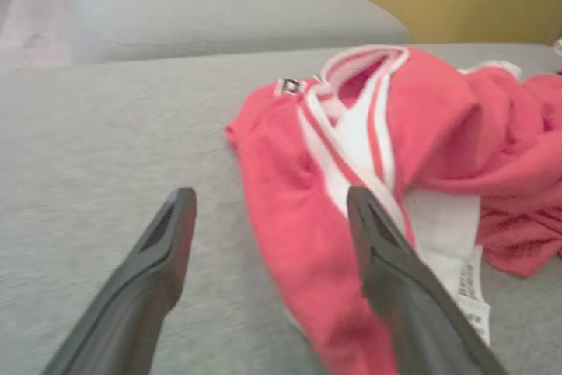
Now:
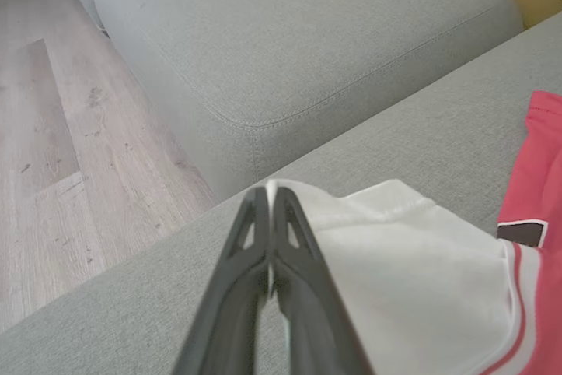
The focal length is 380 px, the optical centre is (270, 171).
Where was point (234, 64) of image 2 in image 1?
out of view
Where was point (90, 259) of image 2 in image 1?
out of view
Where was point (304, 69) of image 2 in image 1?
[189, 15]
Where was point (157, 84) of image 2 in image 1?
[71, 13]
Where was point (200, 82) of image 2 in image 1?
[95, 4]
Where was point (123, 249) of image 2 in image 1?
out of view
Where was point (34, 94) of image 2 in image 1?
out of view
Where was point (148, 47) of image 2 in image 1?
out of view
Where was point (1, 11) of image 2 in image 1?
out of view
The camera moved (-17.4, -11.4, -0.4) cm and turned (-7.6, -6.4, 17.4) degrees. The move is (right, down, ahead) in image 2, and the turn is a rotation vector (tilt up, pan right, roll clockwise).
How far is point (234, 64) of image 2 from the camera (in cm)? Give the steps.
In image 1: out of view, so can't triangulate
Depth ≈ 56.0 cm
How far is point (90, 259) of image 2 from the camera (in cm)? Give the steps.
In image 1: out of view, so can't triangulate
Depth ≈ 81.4 cm
